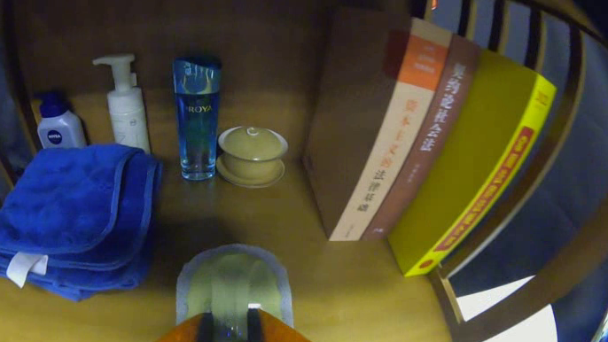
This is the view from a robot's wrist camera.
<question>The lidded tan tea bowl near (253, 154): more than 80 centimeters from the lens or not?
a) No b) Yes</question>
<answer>a</answer>
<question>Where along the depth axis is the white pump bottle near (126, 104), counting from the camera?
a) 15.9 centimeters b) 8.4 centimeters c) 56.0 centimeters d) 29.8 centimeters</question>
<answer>d</answer>
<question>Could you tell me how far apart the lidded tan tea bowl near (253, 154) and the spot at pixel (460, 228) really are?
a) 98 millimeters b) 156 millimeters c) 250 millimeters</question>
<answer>c</answer>
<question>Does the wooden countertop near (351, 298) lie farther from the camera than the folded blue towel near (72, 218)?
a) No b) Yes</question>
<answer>b</answer>
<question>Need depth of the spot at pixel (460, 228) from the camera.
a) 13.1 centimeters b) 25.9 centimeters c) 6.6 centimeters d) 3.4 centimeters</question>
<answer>b</answer>
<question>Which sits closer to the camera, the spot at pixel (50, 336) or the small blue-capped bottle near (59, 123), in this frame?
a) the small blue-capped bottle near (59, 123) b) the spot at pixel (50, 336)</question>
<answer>b</answer>
